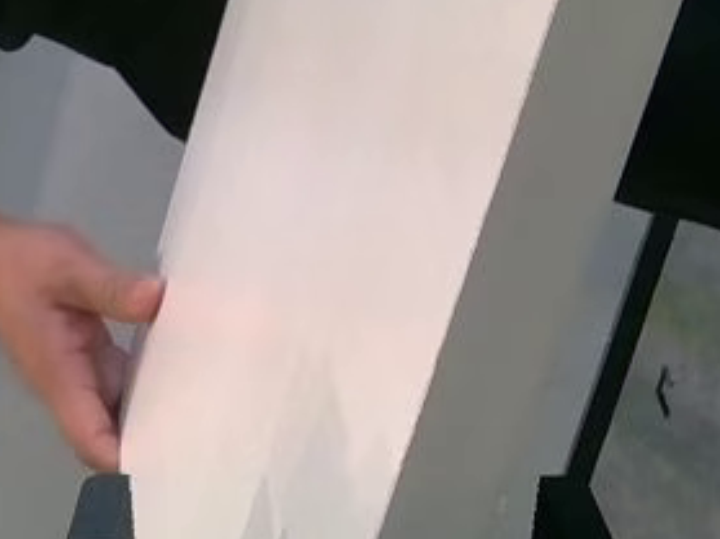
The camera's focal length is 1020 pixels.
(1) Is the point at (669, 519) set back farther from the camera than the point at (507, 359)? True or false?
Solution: true
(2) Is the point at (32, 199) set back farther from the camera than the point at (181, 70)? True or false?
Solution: true
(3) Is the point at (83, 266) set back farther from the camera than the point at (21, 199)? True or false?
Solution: false
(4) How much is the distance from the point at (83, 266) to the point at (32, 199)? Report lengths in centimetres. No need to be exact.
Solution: approx 86 centimeters
